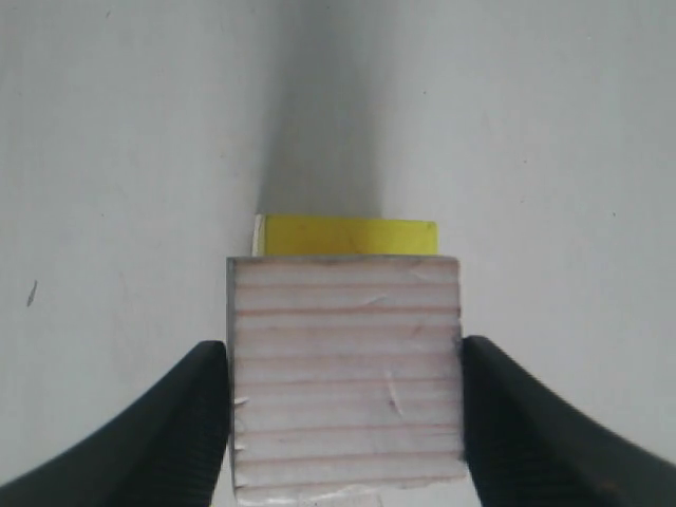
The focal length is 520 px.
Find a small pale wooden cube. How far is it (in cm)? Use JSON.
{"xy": [343, 342], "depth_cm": 10.9}
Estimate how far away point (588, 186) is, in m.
0.35
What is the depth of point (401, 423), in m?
0.11
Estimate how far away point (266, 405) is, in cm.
10.5
